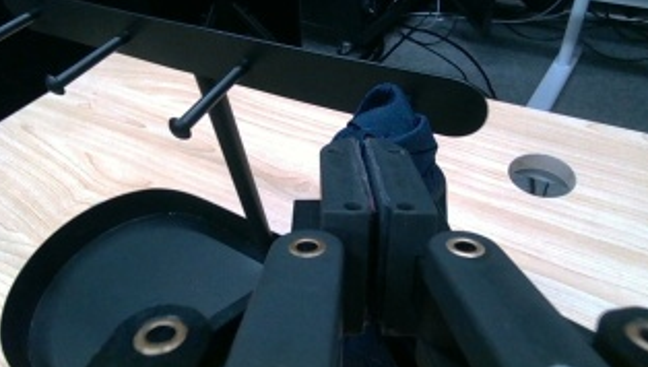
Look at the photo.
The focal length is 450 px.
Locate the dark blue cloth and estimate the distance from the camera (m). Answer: (393,124), 0.125 meters
